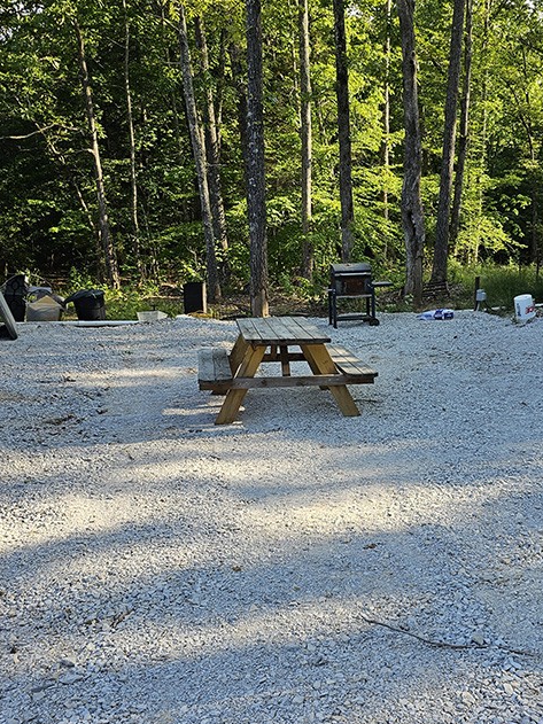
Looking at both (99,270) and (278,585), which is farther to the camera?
(99,270)

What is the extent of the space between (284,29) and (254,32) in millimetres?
7487

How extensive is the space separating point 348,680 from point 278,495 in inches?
72.5

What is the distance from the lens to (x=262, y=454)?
502cm

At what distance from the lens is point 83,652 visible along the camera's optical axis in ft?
9.14

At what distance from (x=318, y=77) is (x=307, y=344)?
1400cm

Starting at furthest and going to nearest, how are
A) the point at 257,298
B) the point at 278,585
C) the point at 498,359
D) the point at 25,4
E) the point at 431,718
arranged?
the point at 25,4, the point at 257,298, the point at 498,359, the point at 278,585, the point at 431,718

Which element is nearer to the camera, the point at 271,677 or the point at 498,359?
the point at 271,677

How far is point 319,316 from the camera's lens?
12.5 metres

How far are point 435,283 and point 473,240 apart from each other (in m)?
8.08

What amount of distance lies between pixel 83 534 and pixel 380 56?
17170mm

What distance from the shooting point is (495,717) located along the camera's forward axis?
7.36 ft

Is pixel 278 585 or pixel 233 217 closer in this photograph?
pixel 278 585

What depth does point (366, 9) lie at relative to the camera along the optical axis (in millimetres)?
18982

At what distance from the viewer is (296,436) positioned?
540 cm

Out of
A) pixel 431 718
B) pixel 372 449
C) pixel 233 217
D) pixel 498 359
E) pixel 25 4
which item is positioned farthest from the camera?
pixel 233 217

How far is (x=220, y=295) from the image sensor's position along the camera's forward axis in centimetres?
1643

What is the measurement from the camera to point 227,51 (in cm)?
1819

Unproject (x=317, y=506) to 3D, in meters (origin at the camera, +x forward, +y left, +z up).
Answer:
(4.08, -0.27, -0.83)

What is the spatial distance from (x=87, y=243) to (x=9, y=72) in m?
5.20

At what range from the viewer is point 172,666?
266 centimetres

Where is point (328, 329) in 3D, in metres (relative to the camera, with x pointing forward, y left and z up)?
(10.05, -0.82, 0.45)

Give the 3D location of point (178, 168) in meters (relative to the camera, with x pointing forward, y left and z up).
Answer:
(17.28, 2.19, 4.64)
